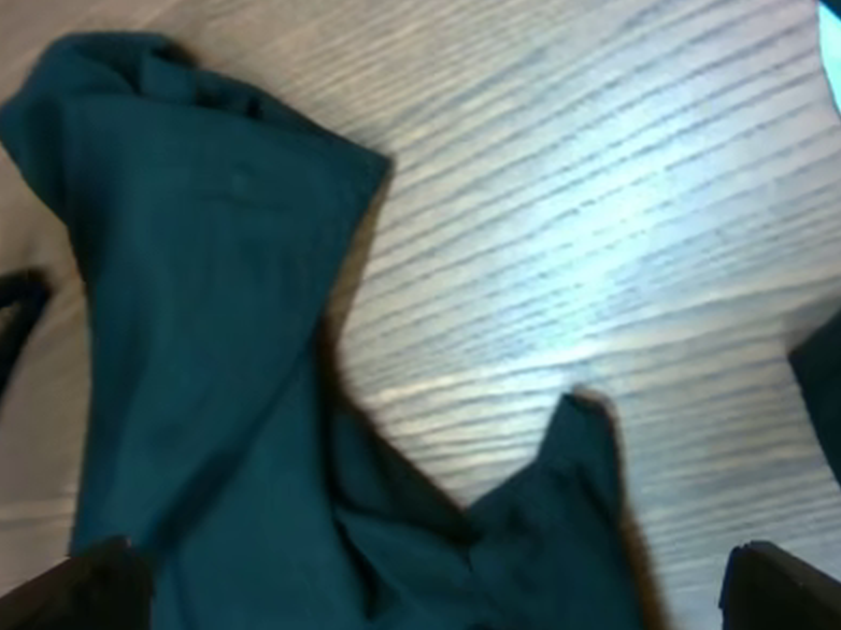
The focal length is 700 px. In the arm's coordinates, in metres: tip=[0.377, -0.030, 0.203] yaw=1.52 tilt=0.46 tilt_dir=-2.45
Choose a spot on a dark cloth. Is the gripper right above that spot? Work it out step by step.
Dark cloth: pixel (351, 596)
Where the gripper would land: (597, 361)
Error right in the picture ≈ -0.109 m
Error up in the picture ≈ -0.118 m
Picture right, in the arm's axes = (cos(yaw), sin(yaw)) = (cos(1.52), sin(1.52)) = (0.051, 0.999)
Picture up, in the arm's axes = (-sin(yaw), cos(yaw)) = (-0.999, 0.051)
Move = error right × picture right + error up × picture up = -0.109 × (0.051, 0.999) + (-0.118) × (-0.999, 0.051) = (0.112, -0.115) m
Goal = tip + move = (0.377, -0.030) + (0.112, -0.115) = (0.489, -0.145) m
Distance to move = √(0.112² + (-0.115)²) = 0.161 m
Lined up (within 0.02 m)? 0.161 ≥ 0.02, so no
